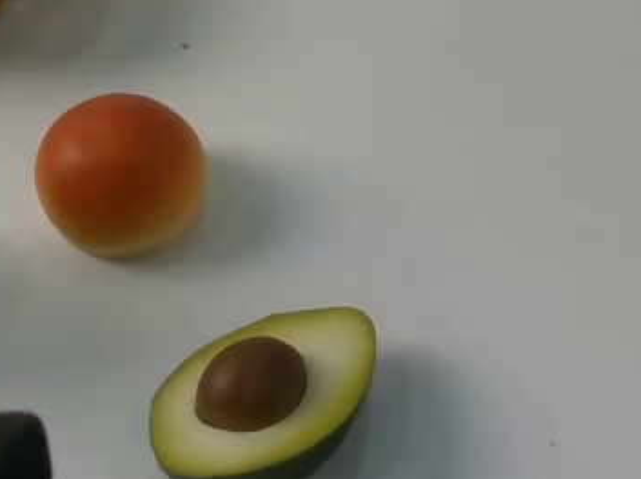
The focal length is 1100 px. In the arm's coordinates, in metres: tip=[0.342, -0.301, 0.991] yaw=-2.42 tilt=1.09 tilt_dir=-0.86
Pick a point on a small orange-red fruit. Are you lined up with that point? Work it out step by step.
Small orange-red fruit: at (120, 176)
Spot straight below the gripper: below the picture
Error right in the picture ~ -0.112 m
Error up in the picture ~ 0.208 m
Picture right, in the arm's axes = (cos(yaw), sin(yaw)) = (cos(-2.42), sin(-2.42)) = (-0.751, -0.661)
Picture up, in the arm's axes = (-sin(yaw), cos(yaw)) = (0.661, -0.751)
Move = error right * picture right + error up * picture up = -0.112 * (-0.751, -0.661) + 0.208 * (0.661, -0.751) = (0.222, -0.082) m
Target = tip + move = (0.342, -0.301) + (0.222, -0.082) = (0.564, -0.383) m
Length of the move = sqrt(0.222**2 + (-0.082)**2) = 0.237 m
Lined up (within 0.02 m)? 0.237 >= 0.02, so no
